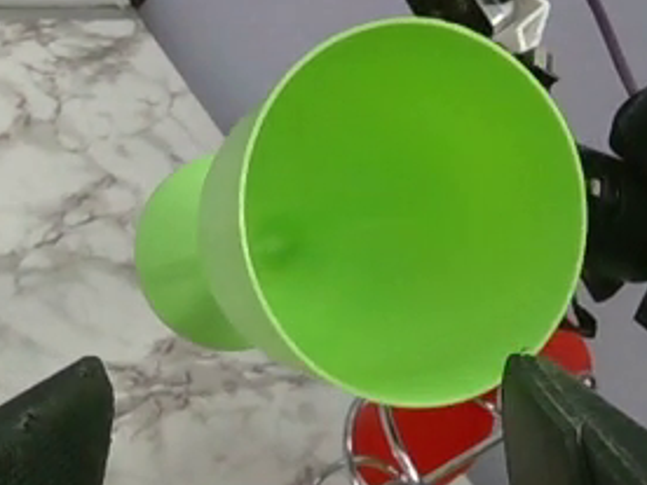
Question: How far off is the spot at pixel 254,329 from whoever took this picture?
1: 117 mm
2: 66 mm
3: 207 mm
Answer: 3

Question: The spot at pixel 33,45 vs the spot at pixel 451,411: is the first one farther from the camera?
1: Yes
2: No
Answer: 1

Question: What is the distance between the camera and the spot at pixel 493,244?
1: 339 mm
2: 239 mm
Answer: 2

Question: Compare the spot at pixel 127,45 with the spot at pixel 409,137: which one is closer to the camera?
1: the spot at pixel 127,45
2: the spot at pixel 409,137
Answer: 2

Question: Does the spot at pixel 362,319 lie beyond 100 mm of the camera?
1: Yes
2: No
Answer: 1

